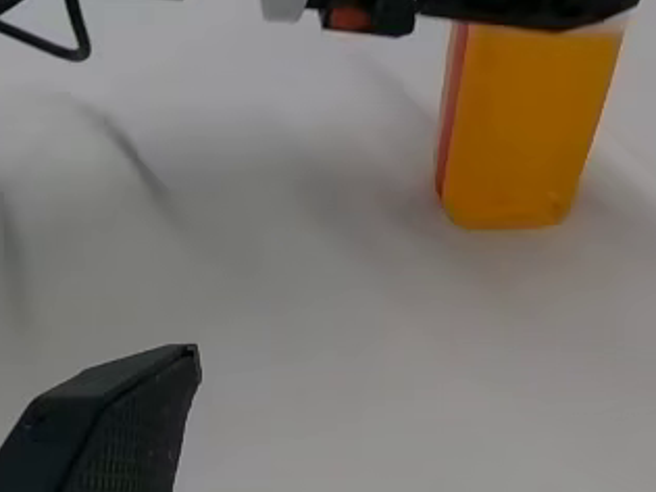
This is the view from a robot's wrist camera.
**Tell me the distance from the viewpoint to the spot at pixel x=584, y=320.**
11.5 inches

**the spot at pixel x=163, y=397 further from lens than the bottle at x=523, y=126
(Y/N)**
N

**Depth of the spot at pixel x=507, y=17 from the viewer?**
9.9 inches

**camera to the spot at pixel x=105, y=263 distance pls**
11.9 inches

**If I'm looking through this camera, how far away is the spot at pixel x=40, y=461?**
2.8 inches

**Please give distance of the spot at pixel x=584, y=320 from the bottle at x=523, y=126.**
2.9 inches

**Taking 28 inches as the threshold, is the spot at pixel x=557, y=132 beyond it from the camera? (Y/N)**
N

